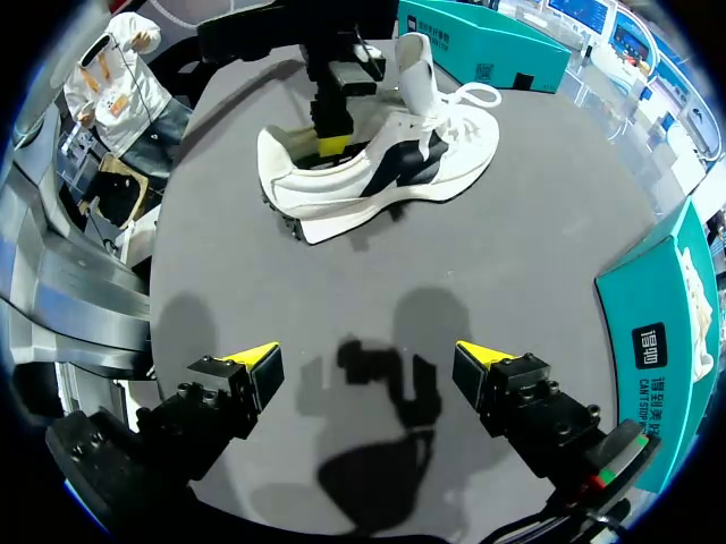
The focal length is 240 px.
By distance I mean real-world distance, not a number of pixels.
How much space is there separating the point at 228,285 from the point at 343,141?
0.676 ft

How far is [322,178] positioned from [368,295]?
0.118 meters

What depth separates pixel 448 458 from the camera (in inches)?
6.56

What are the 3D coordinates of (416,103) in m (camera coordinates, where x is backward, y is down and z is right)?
(-0.157, -0.124, 0.038)

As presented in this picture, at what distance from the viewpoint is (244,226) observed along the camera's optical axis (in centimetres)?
27.7

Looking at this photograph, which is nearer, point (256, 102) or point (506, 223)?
point (506, 223)

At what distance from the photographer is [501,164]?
276 millimetres

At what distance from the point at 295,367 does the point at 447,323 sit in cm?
15.5

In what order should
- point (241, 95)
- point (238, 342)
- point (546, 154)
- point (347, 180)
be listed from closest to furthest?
point (347, 180) → point (238, 342) → point (546, 154) → point (241, 95)

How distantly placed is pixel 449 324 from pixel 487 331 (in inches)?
1.59

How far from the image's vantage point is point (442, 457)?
0.168 metres

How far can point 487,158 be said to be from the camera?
0.785ft

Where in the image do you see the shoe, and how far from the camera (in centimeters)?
[386, 176], 20.4 centimeters

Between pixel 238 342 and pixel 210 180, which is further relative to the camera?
pixel 210 180

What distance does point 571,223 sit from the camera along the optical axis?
237mm

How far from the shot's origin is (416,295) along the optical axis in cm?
22.9

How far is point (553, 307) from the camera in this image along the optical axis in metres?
0.206

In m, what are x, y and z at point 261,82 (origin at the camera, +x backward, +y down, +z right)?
(-0.431, -0.444, -0.265)
